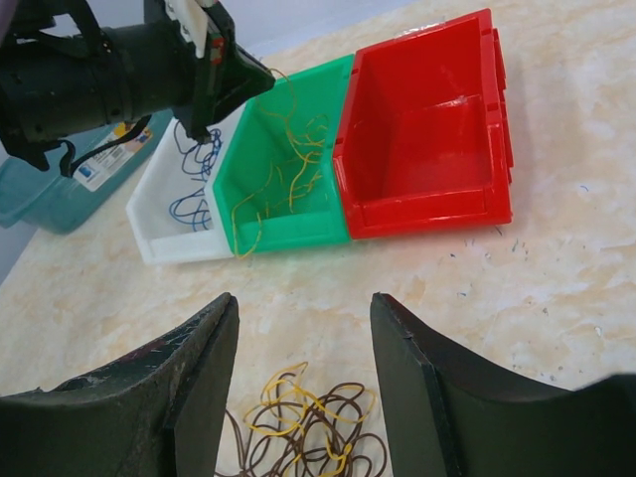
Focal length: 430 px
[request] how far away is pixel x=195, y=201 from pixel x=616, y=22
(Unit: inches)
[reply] My estimate is 17.7 in.
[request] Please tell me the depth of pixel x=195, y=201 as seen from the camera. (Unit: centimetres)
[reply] Close to 49.3 cm.
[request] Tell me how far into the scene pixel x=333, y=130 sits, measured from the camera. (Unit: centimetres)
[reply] Roughly 35.1 cm.
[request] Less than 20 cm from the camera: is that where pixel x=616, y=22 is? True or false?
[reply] false
